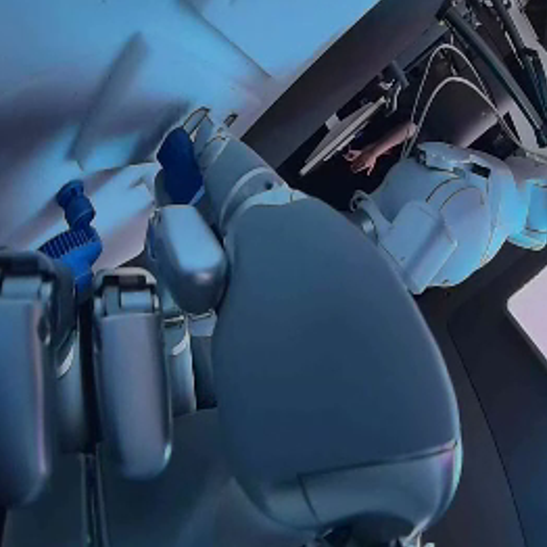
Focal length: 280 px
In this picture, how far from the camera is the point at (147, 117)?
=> Estimated at 9.8 cm.
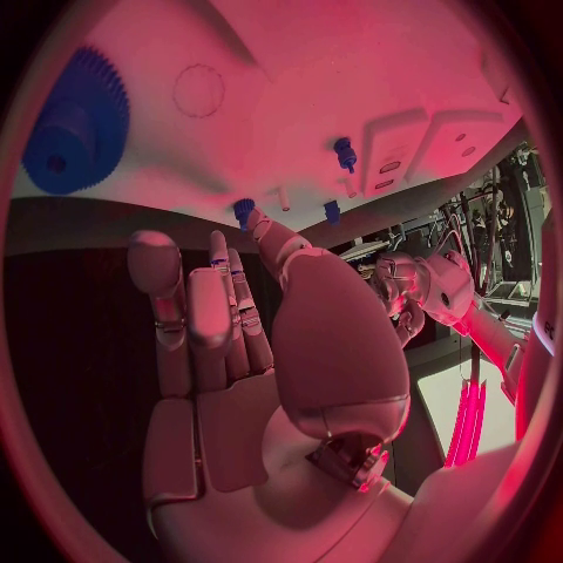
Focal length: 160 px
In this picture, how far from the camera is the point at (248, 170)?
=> Estimated at 10.5 cm.
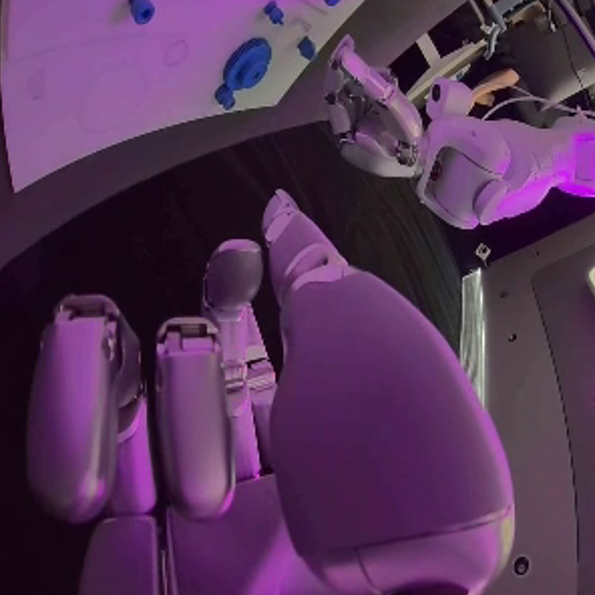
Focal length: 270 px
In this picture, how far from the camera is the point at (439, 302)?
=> Estimated at 187.2 cm.
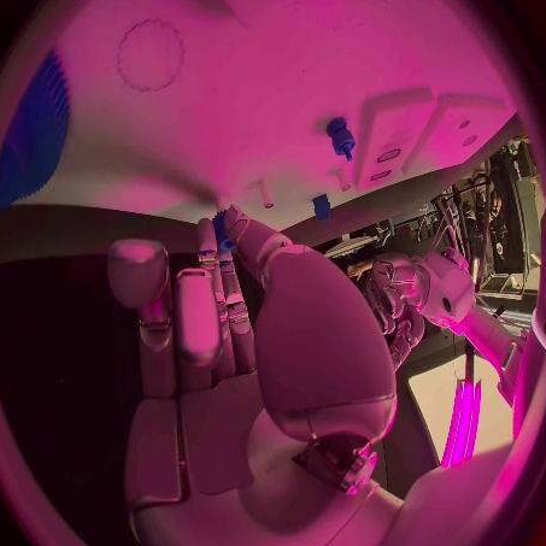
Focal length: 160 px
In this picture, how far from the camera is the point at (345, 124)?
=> Estimated at 8.2 cm.
